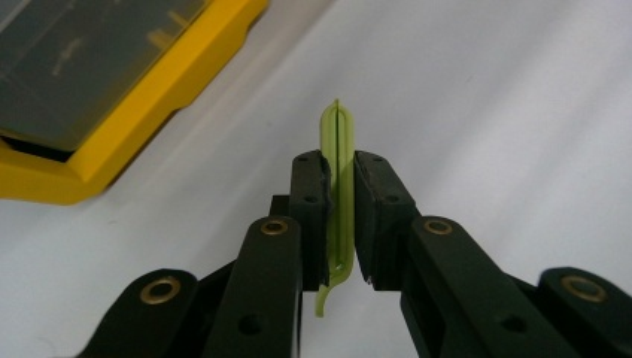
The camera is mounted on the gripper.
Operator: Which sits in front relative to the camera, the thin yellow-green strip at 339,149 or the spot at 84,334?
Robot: The thin yellow-green strip at 339,149.
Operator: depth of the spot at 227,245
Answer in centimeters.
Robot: 16.9 centimeters.
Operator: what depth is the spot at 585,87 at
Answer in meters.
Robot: 0.168 meters.
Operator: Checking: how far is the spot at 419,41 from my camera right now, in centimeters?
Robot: 18.2 centimeters.
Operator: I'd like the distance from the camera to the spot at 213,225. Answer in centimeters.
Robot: 17.2 centimeters.
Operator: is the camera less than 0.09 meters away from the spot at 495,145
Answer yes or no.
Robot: No.
